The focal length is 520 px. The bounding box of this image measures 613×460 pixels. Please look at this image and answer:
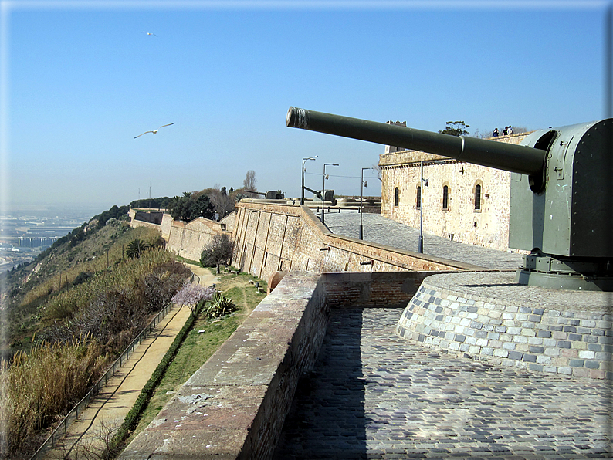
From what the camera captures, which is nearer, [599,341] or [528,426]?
[528,426]

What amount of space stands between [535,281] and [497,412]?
2679 millimetres

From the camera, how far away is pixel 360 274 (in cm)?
805

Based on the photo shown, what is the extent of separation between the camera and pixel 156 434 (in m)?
2.51

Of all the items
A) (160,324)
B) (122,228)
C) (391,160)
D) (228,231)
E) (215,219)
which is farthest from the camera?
(122,228)

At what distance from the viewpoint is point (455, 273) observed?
7.66 metres

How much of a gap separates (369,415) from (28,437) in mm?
9043

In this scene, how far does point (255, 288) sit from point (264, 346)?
75.2 ft

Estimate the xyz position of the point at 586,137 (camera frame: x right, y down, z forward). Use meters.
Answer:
(3.08, -1.02, 5.73)

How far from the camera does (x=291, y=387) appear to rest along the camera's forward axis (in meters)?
4.11

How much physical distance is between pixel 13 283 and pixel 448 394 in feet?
161

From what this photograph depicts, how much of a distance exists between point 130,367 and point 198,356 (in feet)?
6.80

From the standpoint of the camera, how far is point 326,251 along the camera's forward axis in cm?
1983

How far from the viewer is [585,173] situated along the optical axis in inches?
225

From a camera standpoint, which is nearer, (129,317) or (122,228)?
(129,317)

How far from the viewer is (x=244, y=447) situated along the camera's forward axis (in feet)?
7.80

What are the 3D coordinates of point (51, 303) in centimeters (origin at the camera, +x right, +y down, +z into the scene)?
(-1313, 379, 2677)

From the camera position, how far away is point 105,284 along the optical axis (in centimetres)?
2573

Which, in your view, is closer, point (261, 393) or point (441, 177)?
point (261, 393)

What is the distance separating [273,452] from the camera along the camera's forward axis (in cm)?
319

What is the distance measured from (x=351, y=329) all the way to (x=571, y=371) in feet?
8.82

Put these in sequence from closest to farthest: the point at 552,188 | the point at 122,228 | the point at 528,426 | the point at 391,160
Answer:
1. the point at 528,426
2. the point at 552,188
3. the point at 391,160
4. the point at 122,228

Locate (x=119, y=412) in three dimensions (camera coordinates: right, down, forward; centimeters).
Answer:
(-437, 426, 1213)
